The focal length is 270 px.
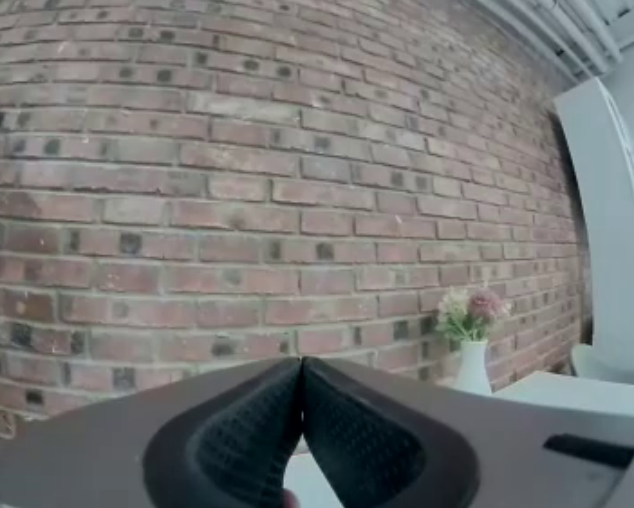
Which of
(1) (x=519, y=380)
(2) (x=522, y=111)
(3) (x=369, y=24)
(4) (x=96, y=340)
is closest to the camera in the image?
(4) (x=96, y=340)

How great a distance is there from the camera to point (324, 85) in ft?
2.009

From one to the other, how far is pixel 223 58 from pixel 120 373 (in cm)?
69.5

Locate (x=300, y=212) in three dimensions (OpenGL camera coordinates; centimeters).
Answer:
(-3.3, 8.6, -55.8)

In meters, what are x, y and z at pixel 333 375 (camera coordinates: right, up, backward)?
(0.006, -0.042, -0.091)

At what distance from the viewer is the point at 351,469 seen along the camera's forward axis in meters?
0.074

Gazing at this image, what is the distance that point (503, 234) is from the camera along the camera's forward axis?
2.714 ft

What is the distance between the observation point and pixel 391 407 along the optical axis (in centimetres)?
6.8

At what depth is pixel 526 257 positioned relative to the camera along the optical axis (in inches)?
34.52

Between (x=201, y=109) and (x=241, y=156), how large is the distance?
0.451 ft

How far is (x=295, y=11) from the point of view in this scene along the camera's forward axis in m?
0.606

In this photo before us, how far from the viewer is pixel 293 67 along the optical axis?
0.584 meters

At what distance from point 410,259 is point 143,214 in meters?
0.595

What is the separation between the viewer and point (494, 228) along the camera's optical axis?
0.808 meters

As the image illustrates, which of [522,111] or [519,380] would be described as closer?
[519,380]

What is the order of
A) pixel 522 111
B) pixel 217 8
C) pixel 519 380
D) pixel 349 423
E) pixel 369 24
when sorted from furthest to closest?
pixel 522 111 > pixel 519 380 > pixel 369 24 > pixel 217 8 > pixel 349 423

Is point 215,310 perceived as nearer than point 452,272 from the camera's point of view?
Yes

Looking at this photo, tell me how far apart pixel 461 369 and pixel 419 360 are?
0.101 meters

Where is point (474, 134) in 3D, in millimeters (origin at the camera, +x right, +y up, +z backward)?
(554, 402, -828)

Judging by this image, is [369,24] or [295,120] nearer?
[295,120]

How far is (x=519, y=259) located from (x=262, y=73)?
3.293 ft

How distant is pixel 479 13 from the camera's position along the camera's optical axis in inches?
41.68

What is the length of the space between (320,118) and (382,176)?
0.206 meters
